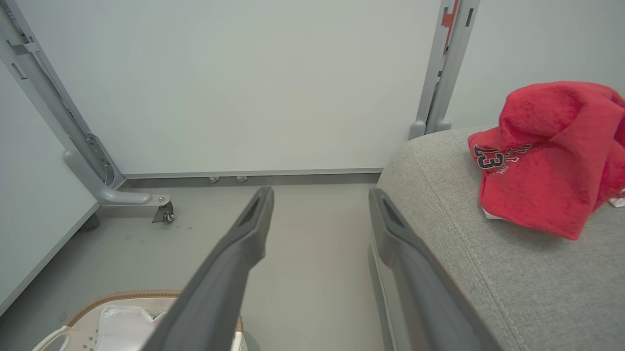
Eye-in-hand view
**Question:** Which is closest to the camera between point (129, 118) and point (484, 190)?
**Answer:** point (484, 190)

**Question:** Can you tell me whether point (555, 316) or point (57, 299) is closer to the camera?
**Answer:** point (555, 316)

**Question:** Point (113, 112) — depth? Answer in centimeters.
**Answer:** 65.6

